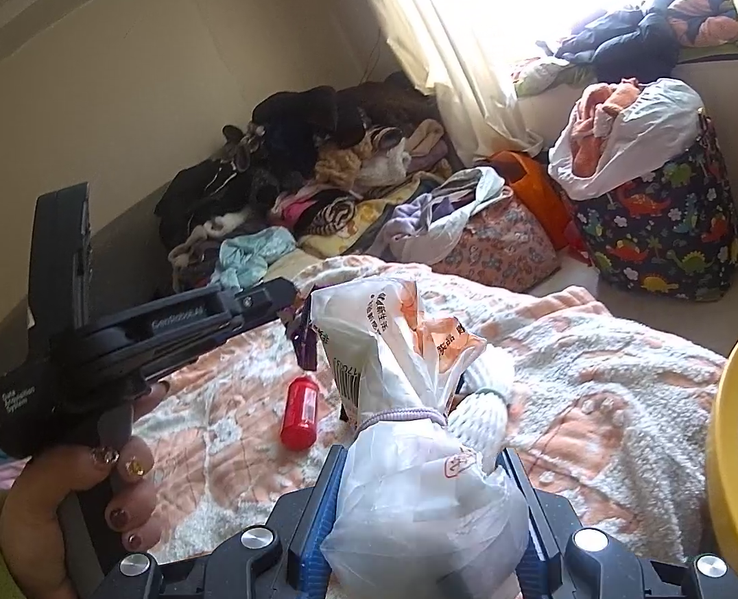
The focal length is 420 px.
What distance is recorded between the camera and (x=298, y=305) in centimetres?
26.7

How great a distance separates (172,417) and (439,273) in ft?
3.386

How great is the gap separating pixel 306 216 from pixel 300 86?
3.850ft

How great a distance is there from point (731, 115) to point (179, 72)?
8.889 feet

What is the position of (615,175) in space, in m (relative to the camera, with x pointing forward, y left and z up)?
(0.896, -0.602, 0.335)

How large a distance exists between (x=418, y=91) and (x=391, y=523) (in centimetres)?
210.9

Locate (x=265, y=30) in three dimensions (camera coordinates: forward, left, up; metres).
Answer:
(2.262, 0.719, 1.752)

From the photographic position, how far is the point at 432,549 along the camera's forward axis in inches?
2.79

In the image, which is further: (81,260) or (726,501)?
(81,260)

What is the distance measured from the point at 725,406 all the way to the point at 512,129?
5.604 feet

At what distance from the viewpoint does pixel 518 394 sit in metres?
0.305

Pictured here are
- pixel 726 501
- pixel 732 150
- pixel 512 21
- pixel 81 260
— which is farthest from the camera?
pixel 512 21

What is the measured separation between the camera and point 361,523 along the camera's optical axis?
0.254ft

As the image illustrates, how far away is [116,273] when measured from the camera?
6.671ft

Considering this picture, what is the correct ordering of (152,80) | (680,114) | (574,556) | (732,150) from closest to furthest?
(574,556)
(680,114)
(732,150)
(152,80)

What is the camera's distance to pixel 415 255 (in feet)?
4.725

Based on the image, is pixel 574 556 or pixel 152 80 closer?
pixel 574 556

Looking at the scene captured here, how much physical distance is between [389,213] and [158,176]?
144.0 centimetres

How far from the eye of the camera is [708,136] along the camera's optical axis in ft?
2.571

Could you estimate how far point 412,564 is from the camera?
0.071 meters

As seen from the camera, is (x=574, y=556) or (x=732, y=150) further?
(x=732, y=150)

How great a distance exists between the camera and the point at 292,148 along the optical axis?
5.716 ft

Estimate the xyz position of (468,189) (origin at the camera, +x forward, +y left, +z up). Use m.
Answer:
(1.499, -0.359, 0.415)
